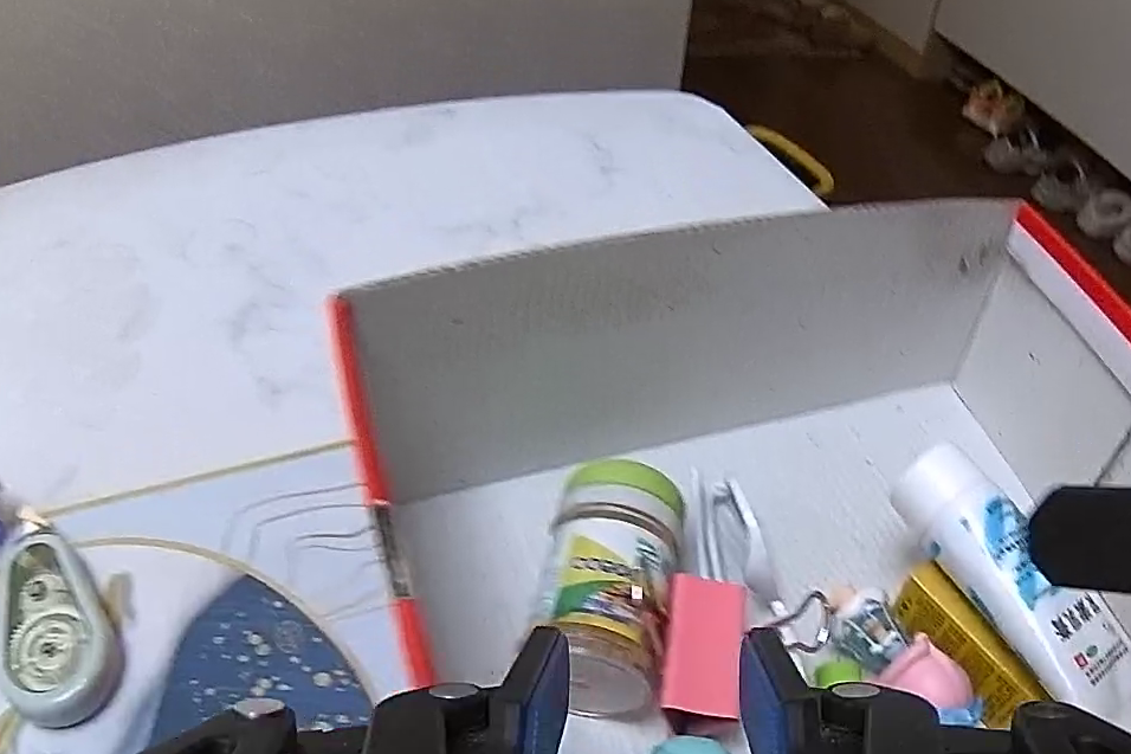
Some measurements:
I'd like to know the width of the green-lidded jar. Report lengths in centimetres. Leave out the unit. 4.1
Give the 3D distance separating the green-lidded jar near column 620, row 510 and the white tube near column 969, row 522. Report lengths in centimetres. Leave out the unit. 11.6
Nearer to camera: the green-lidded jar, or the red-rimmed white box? green-lidded jar
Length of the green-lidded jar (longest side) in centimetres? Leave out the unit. 8.7
